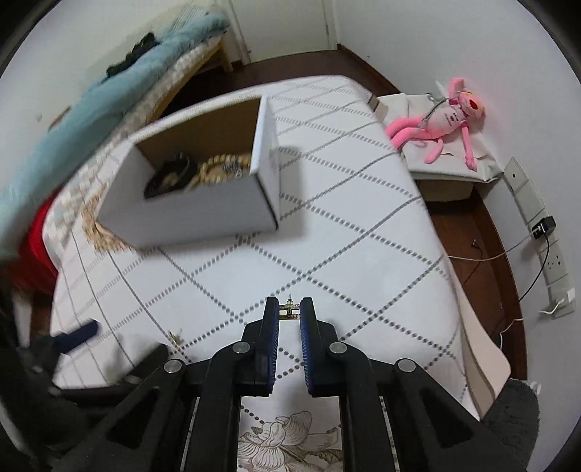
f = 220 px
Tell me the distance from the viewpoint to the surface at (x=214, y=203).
6.3 inches
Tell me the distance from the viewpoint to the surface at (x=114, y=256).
9.0 inches
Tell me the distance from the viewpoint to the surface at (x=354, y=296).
6.3 inches
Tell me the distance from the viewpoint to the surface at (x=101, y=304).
7.9 inches
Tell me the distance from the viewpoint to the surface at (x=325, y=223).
7.6 inches
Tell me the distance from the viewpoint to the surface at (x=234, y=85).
54.2 inches
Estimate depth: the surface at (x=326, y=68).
50.8 inches
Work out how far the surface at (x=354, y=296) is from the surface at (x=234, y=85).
72.4 inches
